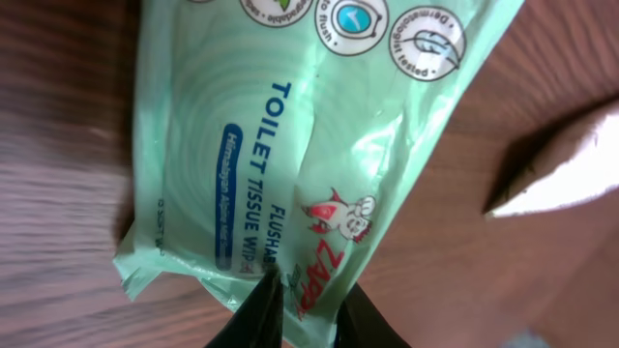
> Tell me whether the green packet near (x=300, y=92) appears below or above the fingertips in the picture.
above
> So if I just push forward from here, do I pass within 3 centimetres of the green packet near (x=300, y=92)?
no
